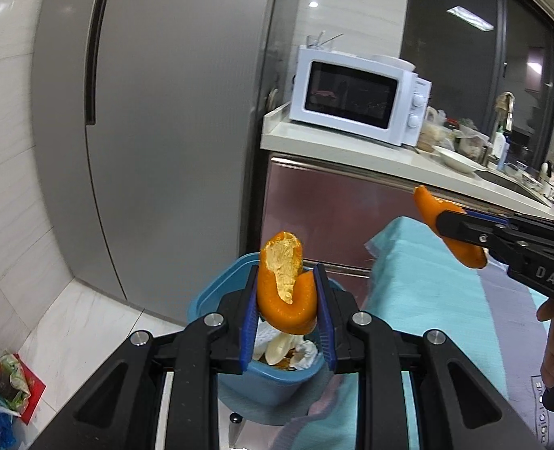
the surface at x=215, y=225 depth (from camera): 706mm
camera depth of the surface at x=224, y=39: 437mm
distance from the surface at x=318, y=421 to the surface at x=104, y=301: 1282mm
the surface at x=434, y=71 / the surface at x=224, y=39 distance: 1164mm
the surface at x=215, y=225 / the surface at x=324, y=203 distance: 315mm
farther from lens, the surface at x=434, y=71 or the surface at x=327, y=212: the surface at x=434, y=71
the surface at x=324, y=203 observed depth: 690mm
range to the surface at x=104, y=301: 1033mm
